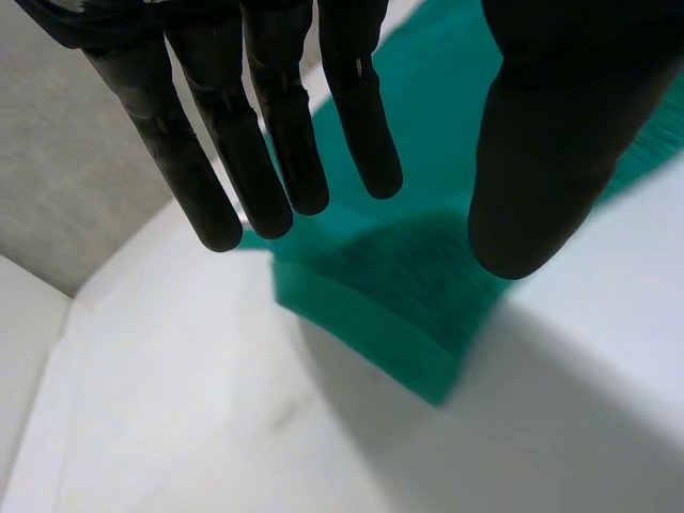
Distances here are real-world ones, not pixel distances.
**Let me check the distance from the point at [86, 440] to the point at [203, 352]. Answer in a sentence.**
My estimate is 12.6 cm.

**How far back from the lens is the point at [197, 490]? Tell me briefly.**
22.0 cm, roughly.

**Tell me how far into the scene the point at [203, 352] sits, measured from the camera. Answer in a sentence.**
The depth is 30.7 cm.

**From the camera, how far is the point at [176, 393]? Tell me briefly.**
About 29.3 cm from the camera.

